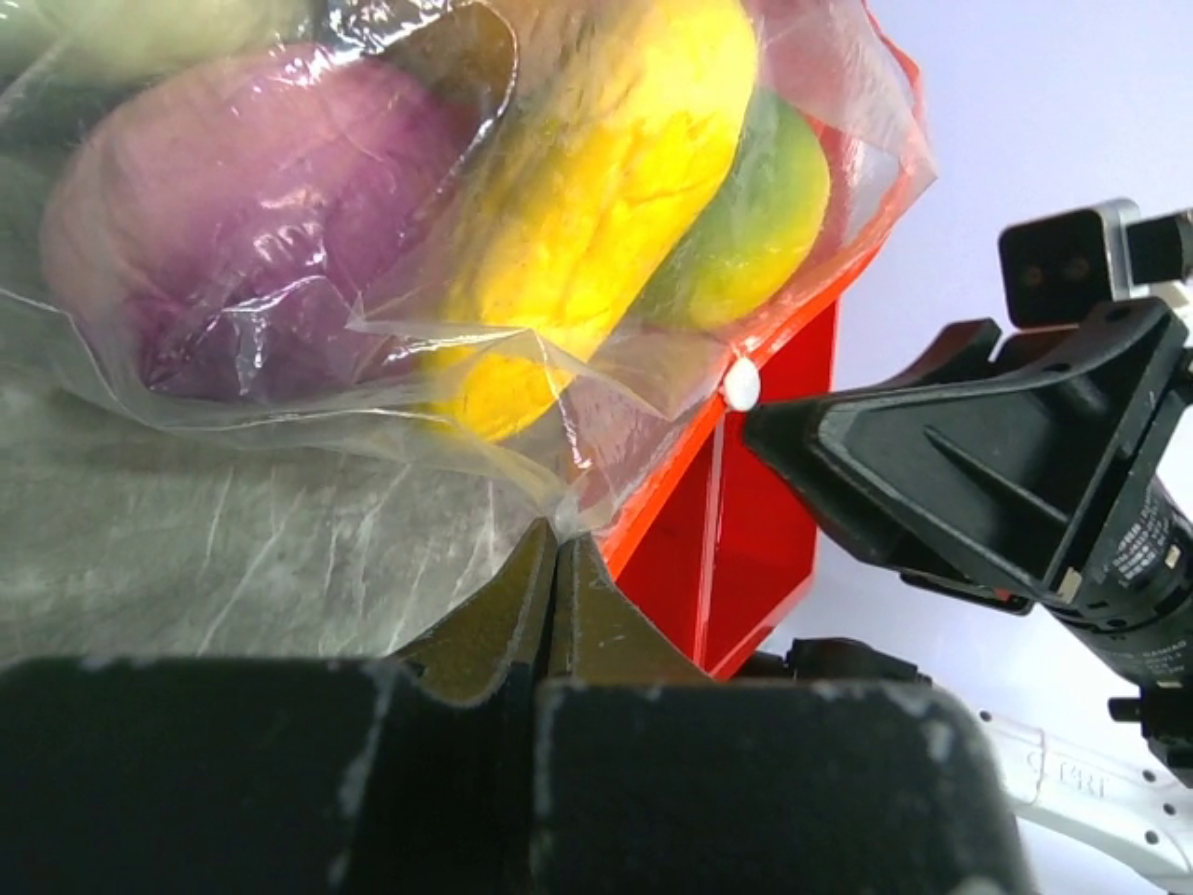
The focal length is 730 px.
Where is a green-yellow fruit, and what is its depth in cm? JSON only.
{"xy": [755, 232], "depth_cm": 18.9}
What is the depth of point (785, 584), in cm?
50.7
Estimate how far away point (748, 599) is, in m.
0.456
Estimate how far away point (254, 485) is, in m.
0.194
